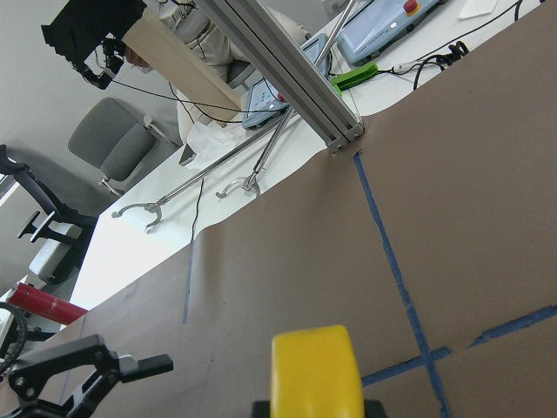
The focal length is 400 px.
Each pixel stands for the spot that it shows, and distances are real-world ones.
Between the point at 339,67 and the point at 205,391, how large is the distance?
80.9 centimetres

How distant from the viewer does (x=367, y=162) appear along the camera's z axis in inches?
24.48

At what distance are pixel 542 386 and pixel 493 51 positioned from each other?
1.477 ft

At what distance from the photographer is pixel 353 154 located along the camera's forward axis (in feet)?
2.137

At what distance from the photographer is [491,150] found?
0.489m

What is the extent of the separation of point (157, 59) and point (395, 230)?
0.945m

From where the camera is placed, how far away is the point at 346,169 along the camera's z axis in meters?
0.645

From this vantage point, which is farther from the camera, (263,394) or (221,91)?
(221,91)

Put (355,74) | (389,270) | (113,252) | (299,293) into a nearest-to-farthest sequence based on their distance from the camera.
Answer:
(389,270)
(299,293)
(355,74)
(113,252)

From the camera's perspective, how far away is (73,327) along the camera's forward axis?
3.349 feet

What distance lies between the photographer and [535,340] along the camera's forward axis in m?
0.356

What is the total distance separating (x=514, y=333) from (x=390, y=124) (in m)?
0.366

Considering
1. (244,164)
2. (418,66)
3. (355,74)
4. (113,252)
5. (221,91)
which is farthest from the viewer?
(113,252)

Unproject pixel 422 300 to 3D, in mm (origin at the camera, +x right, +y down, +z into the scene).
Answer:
(158, 103, 445)

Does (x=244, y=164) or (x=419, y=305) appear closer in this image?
(x=419, y=305)

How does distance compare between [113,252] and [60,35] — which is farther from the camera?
[113,252]

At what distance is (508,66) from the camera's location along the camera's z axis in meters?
0.540

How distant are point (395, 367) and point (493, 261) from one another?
0.491 feet

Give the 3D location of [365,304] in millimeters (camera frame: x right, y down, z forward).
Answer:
(105, 118, 490)

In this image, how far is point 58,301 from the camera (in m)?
1.185

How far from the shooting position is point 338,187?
637mm

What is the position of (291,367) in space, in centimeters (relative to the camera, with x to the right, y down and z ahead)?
(0.4, 5.2, 13.2)

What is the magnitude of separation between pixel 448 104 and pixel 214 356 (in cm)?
51.0
